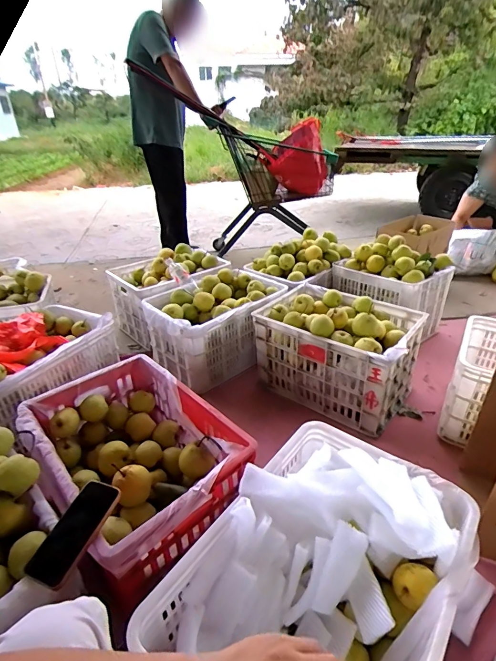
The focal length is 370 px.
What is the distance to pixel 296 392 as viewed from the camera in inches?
52.09

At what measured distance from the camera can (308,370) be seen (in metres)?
1.239

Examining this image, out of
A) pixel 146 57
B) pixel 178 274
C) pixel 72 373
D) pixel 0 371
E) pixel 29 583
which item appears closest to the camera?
pixel 29 583

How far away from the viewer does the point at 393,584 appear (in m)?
0.626

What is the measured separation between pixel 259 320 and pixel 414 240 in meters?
1.156

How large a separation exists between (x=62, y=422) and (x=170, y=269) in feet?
2.563

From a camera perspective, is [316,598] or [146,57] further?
[146,57]

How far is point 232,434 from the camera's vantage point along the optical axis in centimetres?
83.6

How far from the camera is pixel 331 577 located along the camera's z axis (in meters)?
0.608

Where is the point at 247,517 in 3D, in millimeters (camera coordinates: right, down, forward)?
(-1, 327, 651)

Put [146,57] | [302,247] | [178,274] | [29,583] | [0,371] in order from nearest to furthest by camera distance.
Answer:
1. [29,583]
2. [0,371]
3. [178,274]
4. [302,247]
5. [146,57]

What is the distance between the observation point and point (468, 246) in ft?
7.017

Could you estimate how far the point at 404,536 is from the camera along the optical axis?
608 millimetres

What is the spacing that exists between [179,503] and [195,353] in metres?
0.706

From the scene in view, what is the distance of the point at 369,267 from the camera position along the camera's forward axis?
1632 millimetres

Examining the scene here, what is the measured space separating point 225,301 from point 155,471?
0.744 metres

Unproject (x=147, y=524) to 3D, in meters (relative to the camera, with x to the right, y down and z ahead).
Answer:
(-0.168, 0.325, 0.623)

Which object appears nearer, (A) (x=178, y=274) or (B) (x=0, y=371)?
(B) (x=0, y=371)

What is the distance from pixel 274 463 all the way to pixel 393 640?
32.8 cm

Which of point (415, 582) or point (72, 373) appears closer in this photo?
point (415, 582)

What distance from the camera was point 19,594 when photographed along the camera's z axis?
55.4cm

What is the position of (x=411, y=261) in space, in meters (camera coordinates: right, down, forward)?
(0.661, -0.279, 1.507)

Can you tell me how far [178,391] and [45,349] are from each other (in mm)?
550
